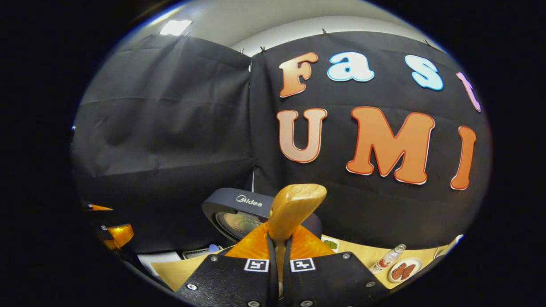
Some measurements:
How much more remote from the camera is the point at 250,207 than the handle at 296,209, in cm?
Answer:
Roughly 8.5 cm.
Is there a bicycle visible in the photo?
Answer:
No, there is no bicycle visible in the photo.
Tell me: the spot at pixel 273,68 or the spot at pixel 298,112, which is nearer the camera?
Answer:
The spot at pixel 298,112 is closer to the camera.
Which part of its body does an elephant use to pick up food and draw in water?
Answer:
Its trunk
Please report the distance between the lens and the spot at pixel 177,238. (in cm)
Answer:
It's 56.6 cm away.
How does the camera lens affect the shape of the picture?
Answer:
The lens produces a distorted fisheye view with a curved, dark border around it.
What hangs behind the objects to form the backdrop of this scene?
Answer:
Black fabric sheets hang behind the objects to form the backdrop.
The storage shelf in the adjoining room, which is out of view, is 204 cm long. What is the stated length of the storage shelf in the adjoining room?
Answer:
The storage shelf is stated to be 204 cm long.
